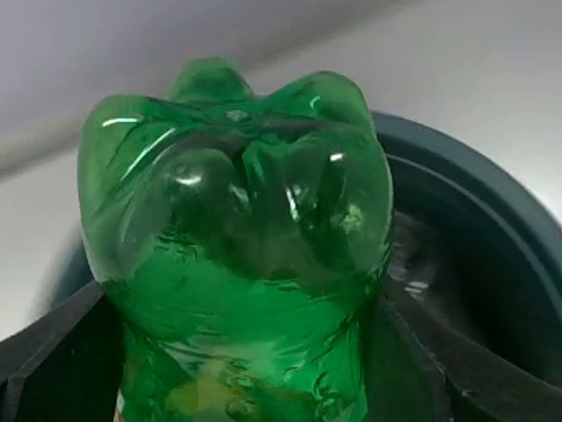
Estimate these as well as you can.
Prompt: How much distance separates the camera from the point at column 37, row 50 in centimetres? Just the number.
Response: 50.7

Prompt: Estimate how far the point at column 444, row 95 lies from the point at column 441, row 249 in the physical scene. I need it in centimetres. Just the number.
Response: 24.8

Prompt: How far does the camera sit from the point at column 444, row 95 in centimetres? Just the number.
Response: 50.9

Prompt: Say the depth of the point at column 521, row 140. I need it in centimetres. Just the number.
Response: 48.4

